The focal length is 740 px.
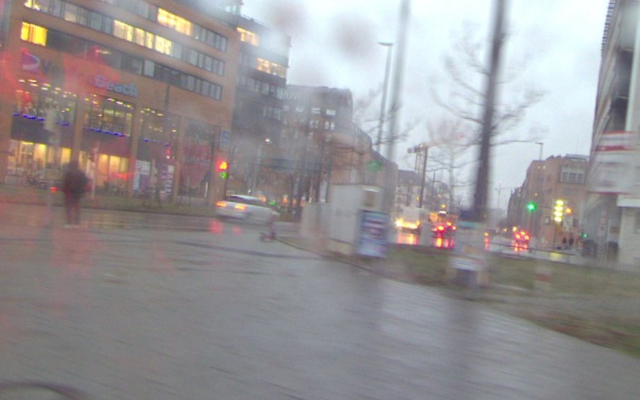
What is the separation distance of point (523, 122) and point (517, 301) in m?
4.67

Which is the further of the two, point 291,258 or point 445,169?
point 445,169

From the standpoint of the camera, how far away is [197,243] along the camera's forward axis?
754 inches

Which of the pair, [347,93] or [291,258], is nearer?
[291,258]

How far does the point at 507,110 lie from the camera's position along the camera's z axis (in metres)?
18.8

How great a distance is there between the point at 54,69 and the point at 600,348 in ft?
261

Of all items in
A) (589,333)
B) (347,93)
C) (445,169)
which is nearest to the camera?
(589,333)

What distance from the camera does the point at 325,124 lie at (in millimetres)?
26864

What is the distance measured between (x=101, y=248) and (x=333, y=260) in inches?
214

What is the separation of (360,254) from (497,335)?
6.71m

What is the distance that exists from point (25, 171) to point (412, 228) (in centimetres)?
3935

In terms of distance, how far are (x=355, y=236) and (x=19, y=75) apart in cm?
6719

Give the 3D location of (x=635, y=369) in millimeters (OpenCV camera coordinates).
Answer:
(3249, 1675, 7161)

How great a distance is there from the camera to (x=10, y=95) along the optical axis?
77.3 meters

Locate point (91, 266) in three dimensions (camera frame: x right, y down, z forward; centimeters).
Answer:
(-345, 101, 1196)

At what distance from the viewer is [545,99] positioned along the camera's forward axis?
16961 millimetres

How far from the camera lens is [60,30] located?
8056 centimetres

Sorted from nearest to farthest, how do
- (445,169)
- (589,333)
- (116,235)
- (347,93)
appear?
(589,333) → (116,235) → (347,93) → (445,169)

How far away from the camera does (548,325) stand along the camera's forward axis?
9.75m

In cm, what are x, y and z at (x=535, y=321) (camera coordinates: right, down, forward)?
(307, 166, 1010)

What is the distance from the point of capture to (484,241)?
545 inches

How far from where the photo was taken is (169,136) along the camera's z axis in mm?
40466

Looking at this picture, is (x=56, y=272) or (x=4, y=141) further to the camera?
(x=4, y=141)
